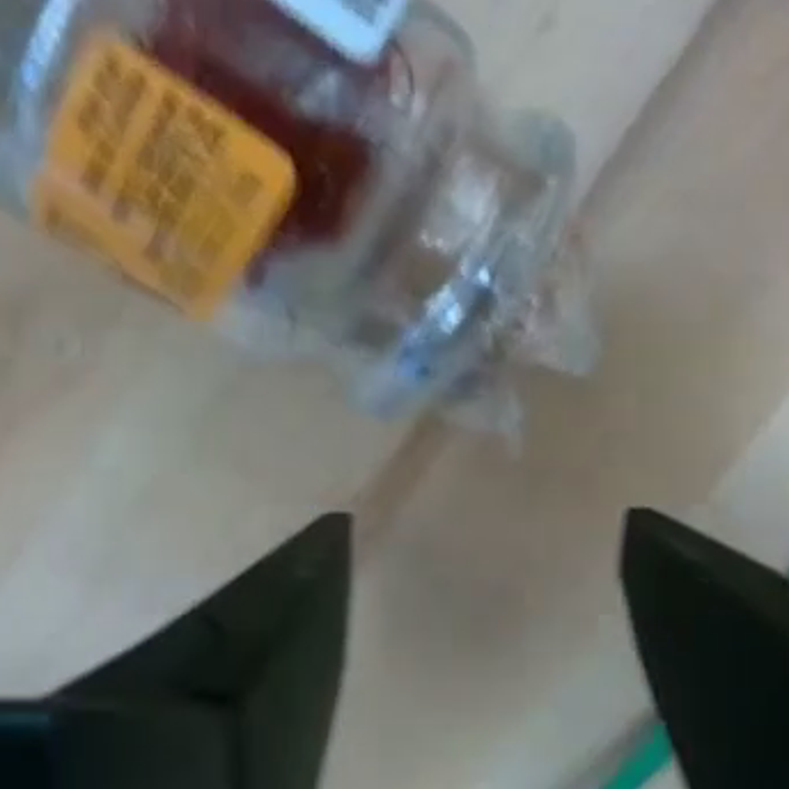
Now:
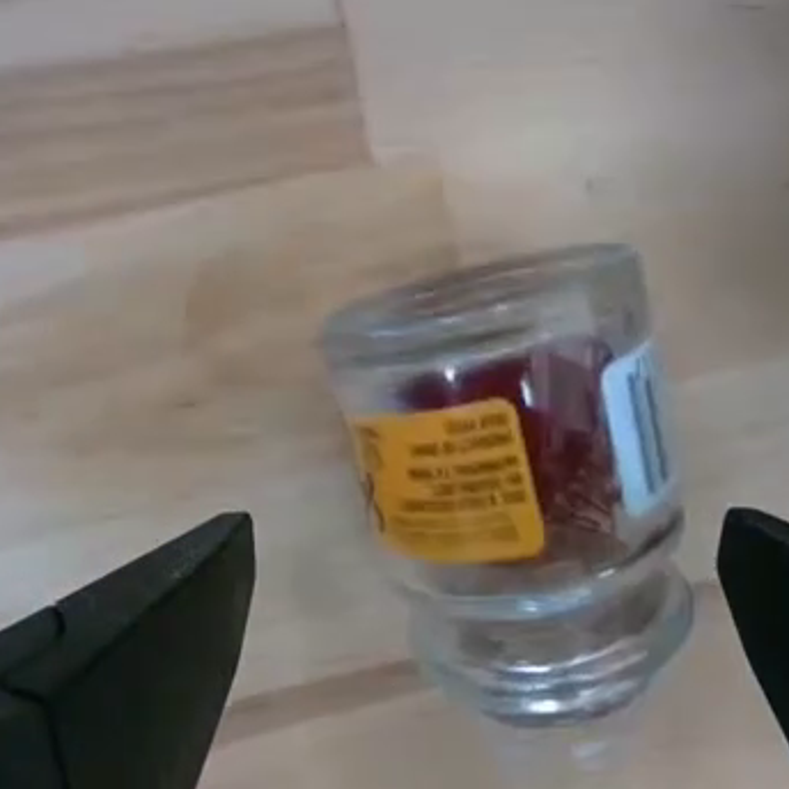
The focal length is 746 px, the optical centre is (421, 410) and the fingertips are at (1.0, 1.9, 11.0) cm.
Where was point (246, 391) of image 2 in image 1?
[35, 310]
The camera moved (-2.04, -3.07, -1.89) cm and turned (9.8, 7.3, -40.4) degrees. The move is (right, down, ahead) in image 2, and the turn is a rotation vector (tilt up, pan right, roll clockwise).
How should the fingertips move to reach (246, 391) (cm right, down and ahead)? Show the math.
In image 1: (35, 310)
Lens distortion: small
Without the rotation = (35, 310) rotated by (-9.8, -7.3, 40.4) degrees = (54, 161)
Parallax in y = 161 − 391 = -230 px
Pixels from centre = 161 − 410 = -249 px
Depth = (focal length × move down − pixels from centre × move ahead) ÷ parallax = (746 × (-3.07) − (-249) × (-1.89)) ÷ (-230) = (-2290.22 − 470.61) ÷ (-230) = -2760.83 ÷ (-230) = 12.0 cm
Right of the camera = (x − centre x) × depth ÷ focal length = (246 − 421) × 12.0 ÷ 746 = -2.8 cm
Down from the camera = (y − centre y) × depth ÷ focal length = (391 − 410) × 12.0 ÷ 746 = -0.3 cm
From the fingertips = (right, down, depth) − fingertips = (-2.8, -0.3, 12.0) − (1.0, 1.9, 11.0) = (-3.8, -2.2, 1.0) cm
Between the fingers? no
